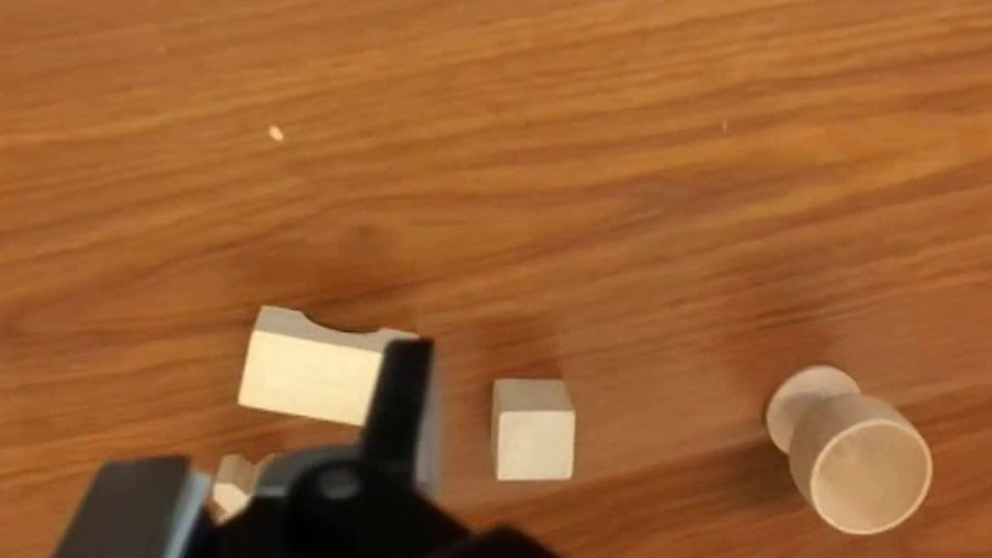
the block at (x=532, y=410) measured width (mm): 30
